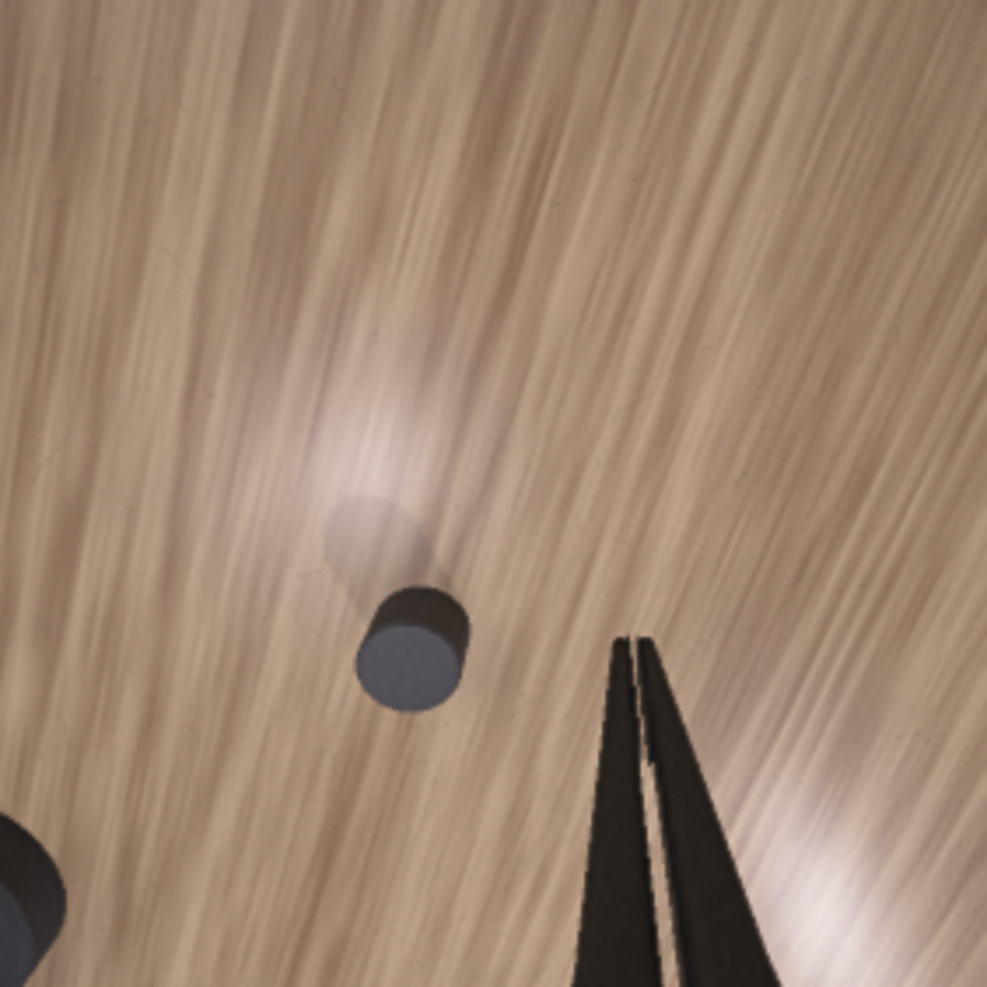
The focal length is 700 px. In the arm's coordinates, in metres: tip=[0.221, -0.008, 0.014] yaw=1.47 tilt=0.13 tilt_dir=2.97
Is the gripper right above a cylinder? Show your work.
Cylinder: at (414, 649)
Going straight down, the gripper lands at: (606, 475)
Offset right in the picture ≈ -0.060 m
Offset up in the picture ≈ -0.046 m
Picture right, in the arm's axes = (cos(yaw), sin(yaw)) = (cos(1.47), sin(1.47)) = (0.101, 0.995)
Picture up, in the arm's axes = (-sin(yaw), cos(yaw)) = (-0.995, 0.101)
Move = offset right × picture right + offset up × picture up = -0.060 × (0.101, 0.995) + (-0.046) × (-0.995, 0.101) = (0.040, -0.064) m
Target = tip + move = (0.221, -0.008) + (0.040, -0.064) = (0.261, -0.072) m
Length of the move = √(0.040² + (-0.064)²) = 0.075 m
Lined up (within 0.02 m)? 0.075 ≥ 0.02, so no
